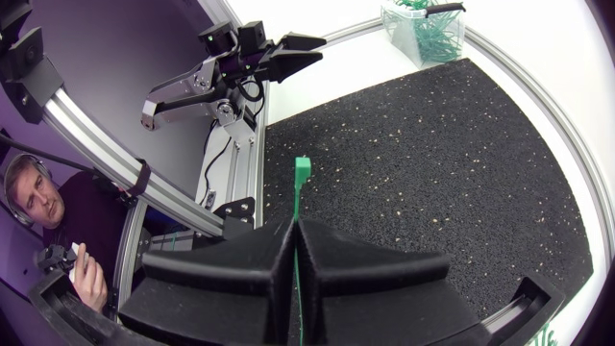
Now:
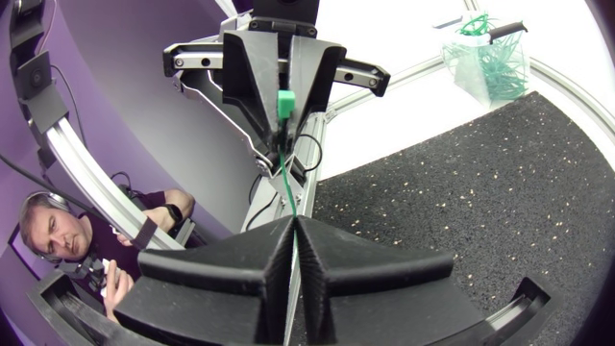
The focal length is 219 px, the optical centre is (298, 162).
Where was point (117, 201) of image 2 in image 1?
[116, 155]
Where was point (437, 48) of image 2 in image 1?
[379, 12]
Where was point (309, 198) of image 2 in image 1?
[261, 140]
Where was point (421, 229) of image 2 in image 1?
[357, 159]
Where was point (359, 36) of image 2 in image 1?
out of view
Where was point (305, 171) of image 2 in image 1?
[254, 116]
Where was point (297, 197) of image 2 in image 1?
[250, 140]
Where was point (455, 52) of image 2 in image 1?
[394, 17]
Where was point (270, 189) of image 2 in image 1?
[224, 135]
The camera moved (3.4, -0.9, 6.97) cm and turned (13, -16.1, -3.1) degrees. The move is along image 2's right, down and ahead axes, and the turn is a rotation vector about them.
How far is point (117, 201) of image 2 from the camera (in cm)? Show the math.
Match in image 1: (116, 155)
Lens distortion: too large to triangulate
Estimated depth ≈ 15.9 cm
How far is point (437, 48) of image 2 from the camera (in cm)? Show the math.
Match in image 1: (379, 12)
Lens distortion: too large to triangulate
Estimated depth ≈ 56.9 cm
